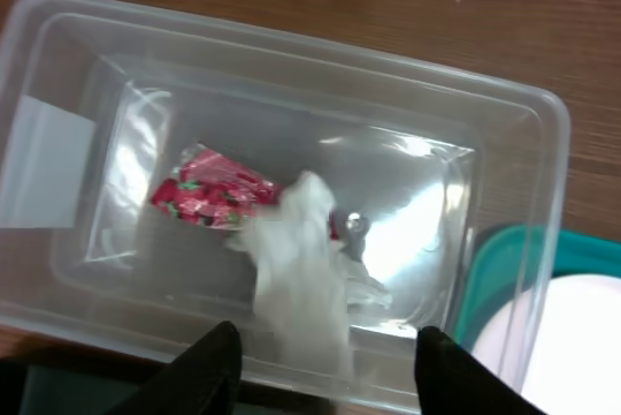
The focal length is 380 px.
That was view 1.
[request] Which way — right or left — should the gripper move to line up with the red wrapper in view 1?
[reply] Left
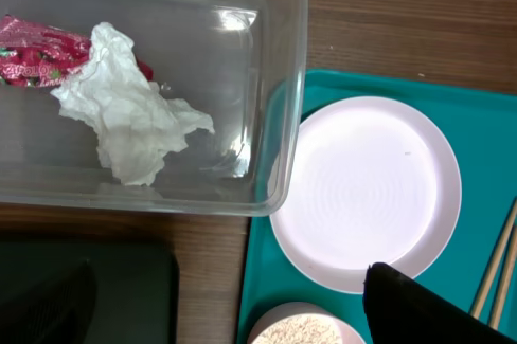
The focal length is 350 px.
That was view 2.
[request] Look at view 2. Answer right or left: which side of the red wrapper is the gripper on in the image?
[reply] Right
